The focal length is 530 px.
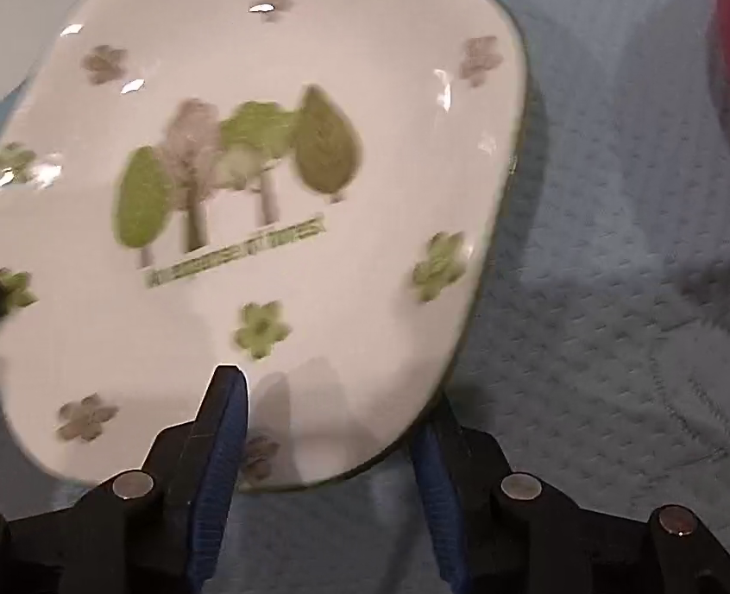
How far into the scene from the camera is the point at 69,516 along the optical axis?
6.6cm

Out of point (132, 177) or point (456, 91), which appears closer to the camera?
point (456, 91)

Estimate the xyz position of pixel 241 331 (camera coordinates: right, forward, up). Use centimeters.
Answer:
(-3.4, 14.3, -1.0)

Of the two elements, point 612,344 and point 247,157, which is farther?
point 247,157

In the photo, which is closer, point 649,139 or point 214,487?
point 214,487

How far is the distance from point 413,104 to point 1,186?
0.150 metres

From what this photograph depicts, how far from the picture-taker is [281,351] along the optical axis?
13.6cm

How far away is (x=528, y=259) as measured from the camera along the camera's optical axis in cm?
13.3

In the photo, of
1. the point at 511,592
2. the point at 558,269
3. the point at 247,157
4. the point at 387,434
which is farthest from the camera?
the point at 247,157

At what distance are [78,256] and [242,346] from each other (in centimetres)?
7.3

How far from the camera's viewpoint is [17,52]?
0.245 metres

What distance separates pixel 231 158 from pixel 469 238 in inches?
3.27

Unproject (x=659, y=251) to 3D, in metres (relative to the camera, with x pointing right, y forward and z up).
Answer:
(0.077, 0.123, 0.010)

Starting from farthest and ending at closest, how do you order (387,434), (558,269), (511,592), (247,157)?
(247,157) → (558,269) → (387,434) → (511,592)

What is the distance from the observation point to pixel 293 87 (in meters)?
0.153

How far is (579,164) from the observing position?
13.3cm

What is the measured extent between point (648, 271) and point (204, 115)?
14.2 centimetres

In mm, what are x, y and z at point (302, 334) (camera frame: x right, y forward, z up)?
(-16, 136, -10)

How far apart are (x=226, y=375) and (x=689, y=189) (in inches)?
4.96

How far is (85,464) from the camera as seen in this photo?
13.2 centimetres

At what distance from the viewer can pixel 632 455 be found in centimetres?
11.7

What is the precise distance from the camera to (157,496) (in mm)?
74

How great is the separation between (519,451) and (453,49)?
10.2 centimetres
